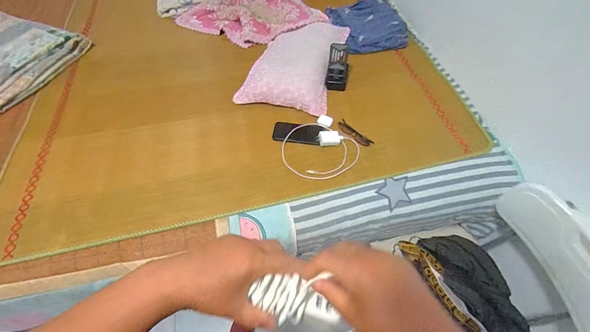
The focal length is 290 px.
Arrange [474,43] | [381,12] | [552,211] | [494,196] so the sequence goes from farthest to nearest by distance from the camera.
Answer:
[381,12]
[474,43]
[494,196]
[552,211]

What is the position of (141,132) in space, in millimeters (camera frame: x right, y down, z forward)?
(-519, -112, 971)

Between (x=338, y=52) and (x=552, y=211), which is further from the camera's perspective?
(x=338, y=52)

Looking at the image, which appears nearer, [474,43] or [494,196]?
[494,196]

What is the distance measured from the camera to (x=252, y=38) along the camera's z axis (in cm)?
123.9

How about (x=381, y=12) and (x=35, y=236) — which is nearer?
(x=35, y=236)

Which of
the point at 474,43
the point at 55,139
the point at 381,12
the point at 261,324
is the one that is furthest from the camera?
the point at 381,12

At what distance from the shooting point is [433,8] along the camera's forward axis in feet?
3.949

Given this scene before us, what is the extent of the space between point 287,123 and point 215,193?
1.098 feet

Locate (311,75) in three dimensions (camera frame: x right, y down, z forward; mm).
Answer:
(61, -330, 1046)

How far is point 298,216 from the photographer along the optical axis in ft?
2.609

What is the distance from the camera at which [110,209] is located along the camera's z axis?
30.78 inches

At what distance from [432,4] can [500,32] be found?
33.2cm

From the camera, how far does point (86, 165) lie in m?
0.879

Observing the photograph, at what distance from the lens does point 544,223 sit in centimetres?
75.3

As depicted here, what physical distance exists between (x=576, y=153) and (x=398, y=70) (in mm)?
603

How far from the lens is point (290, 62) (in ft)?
3.475

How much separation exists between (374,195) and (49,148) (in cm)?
102.0

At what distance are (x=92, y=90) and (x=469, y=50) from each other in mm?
1403

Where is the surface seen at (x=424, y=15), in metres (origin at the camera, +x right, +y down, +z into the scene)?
(0.557, -0.649, 1.243)

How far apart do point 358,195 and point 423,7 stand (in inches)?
37.73

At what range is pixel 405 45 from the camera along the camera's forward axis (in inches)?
47.45

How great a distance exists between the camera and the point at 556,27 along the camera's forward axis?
849 millimetres
